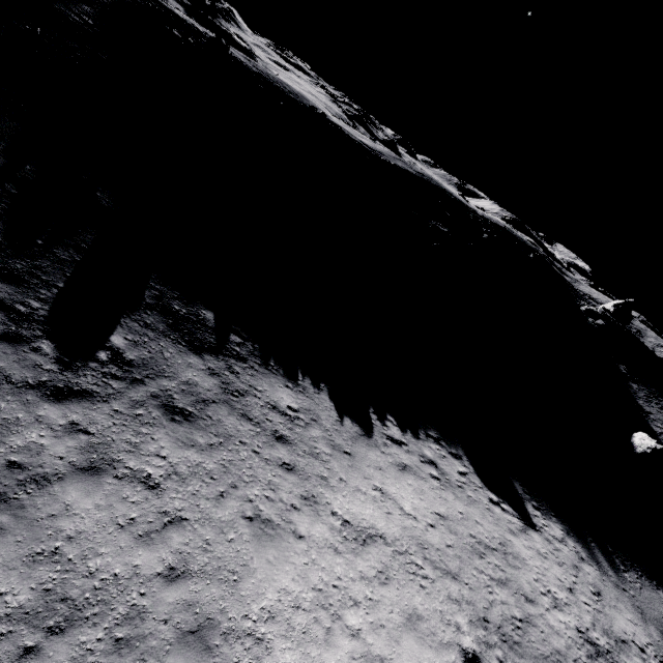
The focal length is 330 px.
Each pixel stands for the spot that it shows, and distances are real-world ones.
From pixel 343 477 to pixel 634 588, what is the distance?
18174mm

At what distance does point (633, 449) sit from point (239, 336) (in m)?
31.0

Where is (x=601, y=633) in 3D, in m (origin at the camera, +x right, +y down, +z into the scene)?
(10.68, 11.96, 13.12)

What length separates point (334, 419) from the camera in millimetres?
13328

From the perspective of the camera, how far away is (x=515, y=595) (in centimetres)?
1197

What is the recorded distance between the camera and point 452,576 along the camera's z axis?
11.0 meters

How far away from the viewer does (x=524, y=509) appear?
16531 millimetres

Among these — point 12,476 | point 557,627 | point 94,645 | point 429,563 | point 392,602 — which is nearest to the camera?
point 94,645

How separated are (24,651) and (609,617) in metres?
20.4

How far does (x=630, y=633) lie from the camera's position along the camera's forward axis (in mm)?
14312

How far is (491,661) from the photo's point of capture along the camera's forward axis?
954 centimetres

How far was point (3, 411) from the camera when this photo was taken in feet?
24.4

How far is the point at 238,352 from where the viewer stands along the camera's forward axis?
12.8 metres

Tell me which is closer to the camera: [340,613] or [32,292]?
[340,613]

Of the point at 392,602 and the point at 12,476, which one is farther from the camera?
the point at 392,602

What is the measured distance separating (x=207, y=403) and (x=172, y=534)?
12.4 ft

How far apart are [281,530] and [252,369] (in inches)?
221

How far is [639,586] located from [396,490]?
54.0 feet

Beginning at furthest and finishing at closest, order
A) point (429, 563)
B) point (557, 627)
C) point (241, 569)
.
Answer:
point (557, 627)
point (429, 563)
point (241, 569)

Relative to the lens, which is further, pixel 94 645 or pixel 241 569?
pixel 241 569

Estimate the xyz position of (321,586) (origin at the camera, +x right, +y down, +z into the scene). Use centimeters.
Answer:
(-26, 662, 859)

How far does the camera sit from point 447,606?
10.0 metres

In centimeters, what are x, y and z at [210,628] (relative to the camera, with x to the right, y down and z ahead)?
(-250, 616, 688)
